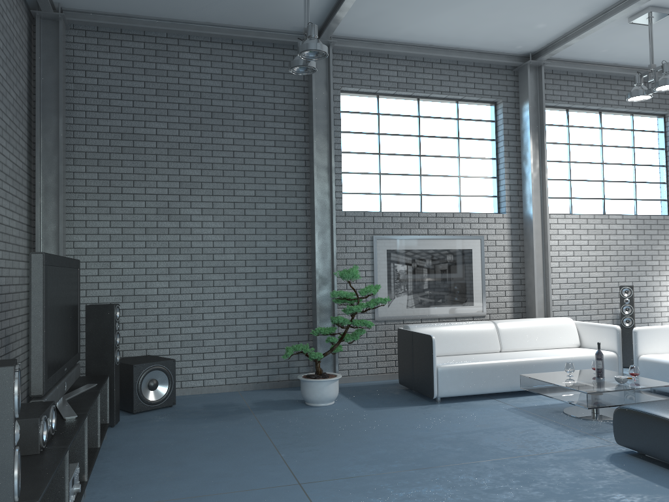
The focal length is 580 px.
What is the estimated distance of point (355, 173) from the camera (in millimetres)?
7085

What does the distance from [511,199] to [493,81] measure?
5.07 feet

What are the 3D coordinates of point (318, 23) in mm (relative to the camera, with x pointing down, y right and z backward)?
(-2478, -175, -6323)

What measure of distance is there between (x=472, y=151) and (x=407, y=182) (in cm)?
103

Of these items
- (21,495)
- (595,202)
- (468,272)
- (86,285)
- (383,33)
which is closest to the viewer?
(21,495)

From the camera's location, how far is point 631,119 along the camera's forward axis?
27.3ft

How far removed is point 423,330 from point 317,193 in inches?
75.4

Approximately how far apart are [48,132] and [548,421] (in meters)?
5.40

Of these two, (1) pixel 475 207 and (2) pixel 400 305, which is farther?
(1) pixel 475 207

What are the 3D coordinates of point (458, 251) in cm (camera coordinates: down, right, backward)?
(0, 155, -722)

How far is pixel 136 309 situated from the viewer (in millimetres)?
6130

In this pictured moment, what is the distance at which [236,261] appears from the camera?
645cm

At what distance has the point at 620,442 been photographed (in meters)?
3.97

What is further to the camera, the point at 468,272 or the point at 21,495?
the point at 468,272

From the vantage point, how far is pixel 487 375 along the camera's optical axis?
572cm

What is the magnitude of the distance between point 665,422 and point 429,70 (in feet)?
16.4

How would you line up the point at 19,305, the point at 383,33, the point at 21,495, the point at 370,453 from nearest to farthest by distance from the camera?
the point at 21,495 → the point at 370,453 → the point at 19,305 → the point at 383,33

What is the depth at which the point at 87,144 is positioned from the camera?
19.9 feet

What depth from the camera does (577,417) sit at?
16.2 feet

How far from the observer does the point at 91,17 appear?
19.5 ft

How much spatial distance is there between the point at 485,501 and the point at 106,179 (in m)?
4.84

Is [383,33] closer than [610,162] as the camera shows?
Yes

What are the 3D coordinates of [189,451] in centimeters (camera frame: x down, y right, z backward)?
(146, -106, -422)
